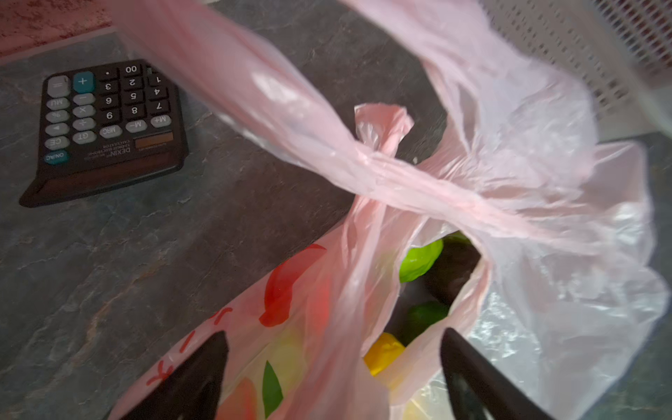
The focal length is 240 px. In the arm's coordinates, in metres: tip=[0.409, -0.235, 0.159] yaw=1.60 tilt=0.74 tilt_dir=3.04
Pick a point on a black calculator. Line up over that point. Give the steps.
Black calculator: pixel (105, 123)
Where the gripper would land: (314, 304)
Error right in the image ≈ -0.199 m
Error up in the image ≈ 0.155 m
Image right, in the arm's axes = (cos(yaw), sin(yaw)) = (cos(1.60), sin(1.60)) = (-0.029, 1.000)
Image up, in the arm's axes = (-sin(yaw), cos(yaw)) = (-1.000, -0.029)
Move = error right × image right + error up × image up = -0.199 × (-0.029, 1.000) + 0.155 × (-1.000, -0.029) = (-0.149, -0.203) m
Goal = tip + move = (0.409, -0.235) + (-0.149, -0.203) = (0.260, -0.438) m
Length of the move = √((-0.149)² + (-0.203)²) = 0.252 m
Lined up to begin with (within 0.02 m)? 0.252 ≥ 0.02, so no
